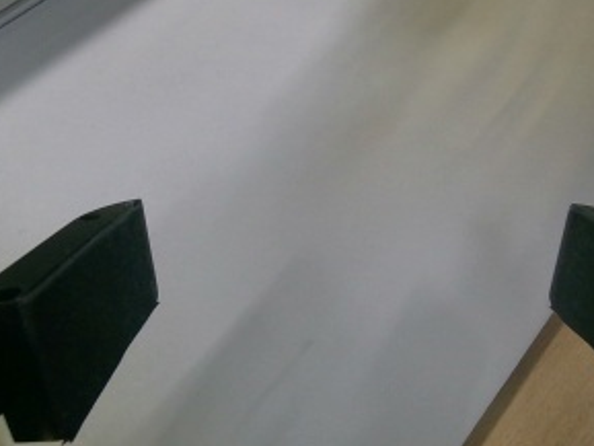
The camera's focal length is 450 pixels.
quick check: the surface at <223, 317> or the surface at <109, 262> closer to cam? -> the surface at <109, 262>
What's the range from the camera to the surface at <144, 377>? I need it in centimetres. -> about 12.4 cm
Can you tell how far the surface at <253, 264> is from the camera? I need it in centimetres. -> about 13.6 cm
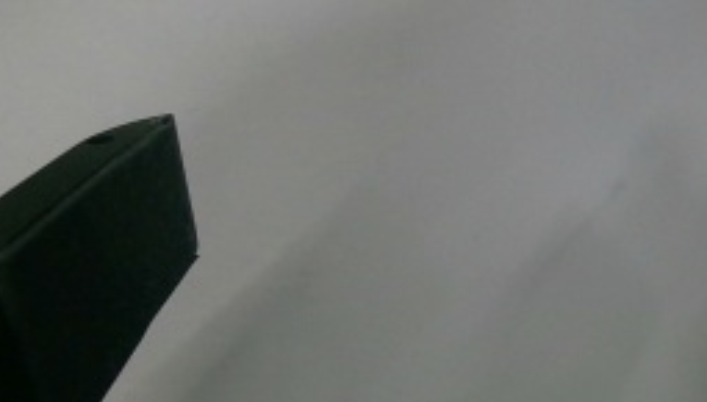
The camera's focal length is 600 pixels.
What's the range from the camera to the surface at <677, 214>? I need it in centimetres. -> about 11.6 cm
Can you tell how far the surface at <608, 303> is from the camera? I need it in centimetres. -> about 11.2 cm
